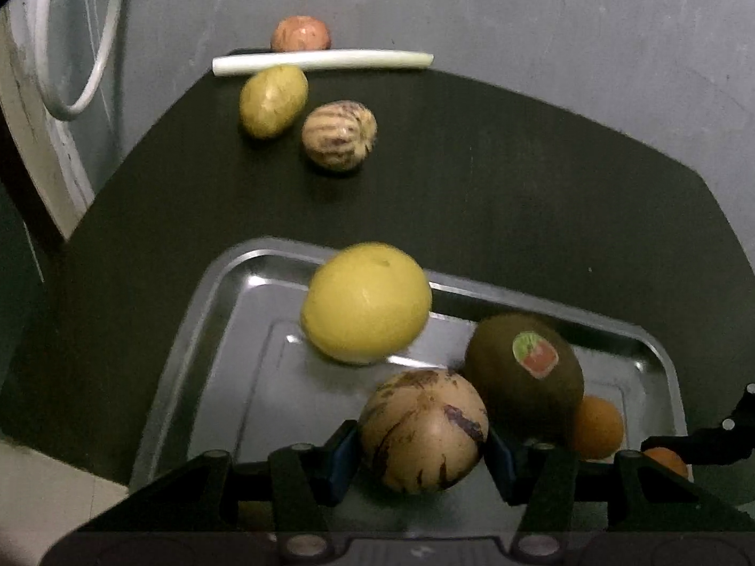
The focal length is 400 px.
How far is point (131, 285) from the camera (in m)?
0.199
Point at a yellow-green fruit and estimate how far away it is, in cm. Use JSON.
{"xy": [272, 100], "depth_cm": 24.4}
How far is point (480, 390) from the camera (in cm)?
19.1
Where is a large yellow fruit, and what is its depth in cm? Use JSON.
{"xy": [365, 303], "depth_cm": 17.3}
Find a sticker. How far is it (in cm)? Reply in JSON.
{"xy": [535, 356], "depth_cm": 18.2}
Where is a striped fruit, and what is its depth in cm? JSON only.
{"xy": [339, 135], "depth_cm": 23.9}
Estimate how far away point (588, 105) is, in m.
0.438
